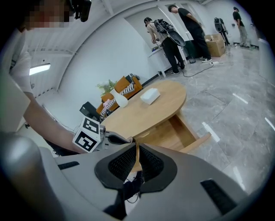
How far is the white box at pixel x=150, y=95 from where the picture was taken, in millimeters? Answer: I'd estimate 370 millimeters.
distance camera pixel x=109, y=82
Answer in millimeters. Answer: I'd estimate 532 millimeters.
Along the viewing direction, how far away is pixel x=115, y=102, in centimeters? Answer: It's roughly 188 centimeters from the lens.
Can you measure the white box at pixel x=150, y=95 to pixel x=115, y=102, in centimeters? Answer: Close to 169 centimeters.
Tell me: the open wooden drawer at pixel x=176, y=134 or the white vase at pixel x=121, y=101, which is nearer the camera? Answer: The closer one is the open wooden drawer.
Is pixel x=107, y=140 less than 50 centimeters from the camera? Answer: yes
